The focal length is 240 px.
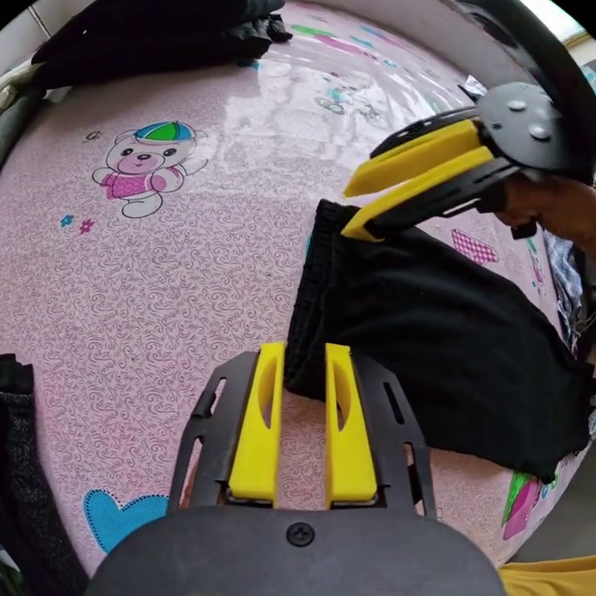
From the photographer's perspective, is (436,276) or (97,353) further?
(436,276)

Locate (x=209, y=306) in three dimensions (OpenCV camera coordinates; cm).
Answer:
(-8.3, 0.6, 22.0)

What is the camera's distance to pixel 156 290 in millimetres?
210

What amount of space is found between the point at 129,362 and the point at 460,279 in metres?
0.412

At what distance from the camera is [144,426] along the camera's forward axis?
17.1 centimetres

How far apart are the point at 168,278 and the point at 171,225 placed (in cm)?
6.0

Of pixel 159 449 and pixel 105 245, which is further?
pixel 105 245

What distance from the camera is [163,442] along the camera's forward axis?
0.562ft

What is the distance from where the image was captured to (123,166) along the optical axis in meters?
0.240

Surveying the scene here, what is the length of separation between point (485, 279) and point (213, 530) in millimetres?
427

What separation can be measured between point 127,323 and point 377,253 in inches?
10.71

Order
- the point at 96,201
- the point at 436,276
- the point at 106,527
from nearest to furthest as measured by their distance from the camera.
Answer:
the point at 106,527
the point at 96,201
the point at 436,276

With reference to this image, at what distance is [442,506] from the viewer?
220 mm

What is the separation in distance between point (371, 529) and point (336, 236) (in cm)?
25.5

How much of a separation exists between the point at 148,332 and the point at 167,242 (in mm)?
92

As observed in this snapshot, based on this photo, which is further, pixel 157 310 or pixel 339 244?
pixel 339 244

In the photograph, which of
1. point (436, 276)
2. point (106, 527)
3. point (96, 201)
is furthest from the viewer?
point (436, 276)

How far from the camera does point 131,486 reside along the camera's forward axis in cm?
14.8

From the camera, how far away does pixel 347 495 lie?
0.172 feet

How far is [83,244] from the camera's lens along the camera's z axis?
20.2 centimetres

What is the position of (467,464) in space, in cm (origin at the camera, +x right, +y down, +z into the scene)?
(25.6, 22.6, 24.5)

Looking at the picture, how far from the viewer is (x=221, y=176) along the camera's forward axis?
0.872 ft

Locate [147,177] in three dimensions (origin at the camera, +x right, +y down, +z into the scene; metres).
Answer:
(-0.174, -0.152, 0.243)
